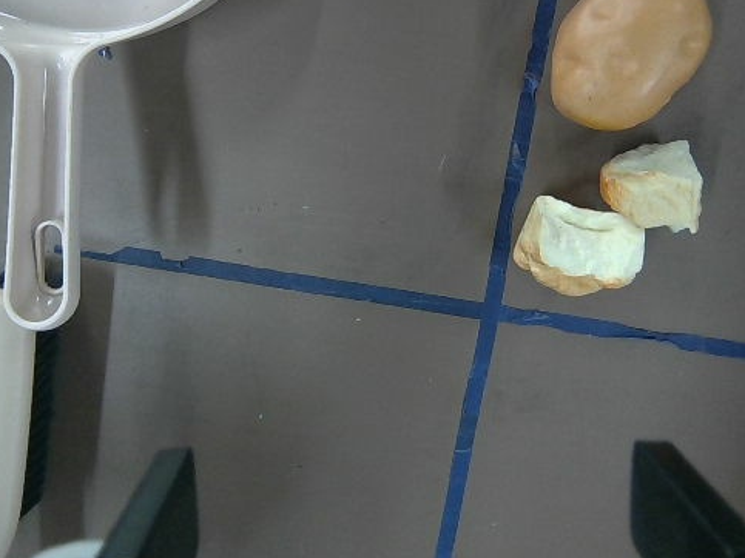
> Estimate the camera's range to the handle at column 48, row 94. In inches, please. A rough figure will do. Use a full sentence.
Looking through the camera, the handle at column 48, row 94 is about 13 in away.
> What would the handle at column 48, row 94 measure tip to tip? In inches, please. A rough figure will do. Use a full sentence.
The span of the handle at column 48, row 94 along its longest direction is 5 in.
